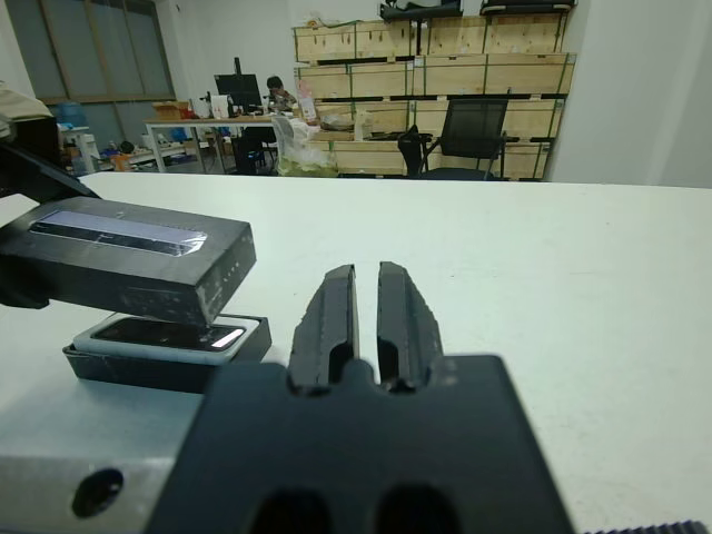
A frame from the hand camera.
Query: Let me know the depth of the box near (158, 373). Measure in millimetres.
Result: The depth is 185 mm.
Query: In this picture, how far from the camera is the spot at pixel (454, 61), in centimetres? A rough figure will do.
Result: Looks like 224 cm.
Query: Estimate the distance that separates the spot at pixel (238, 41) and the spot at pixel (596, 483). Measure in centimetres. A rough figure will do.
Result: That's roughly 481 cm.
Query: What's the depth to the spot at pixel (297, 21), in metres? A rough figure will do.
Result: Approximately 2.39 m.
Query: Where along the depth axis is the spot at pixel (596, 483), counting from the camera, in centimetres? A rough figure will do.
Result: Looks like 14 cm.
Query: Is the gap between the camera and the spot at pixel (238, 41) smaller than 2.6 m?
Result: Nope.
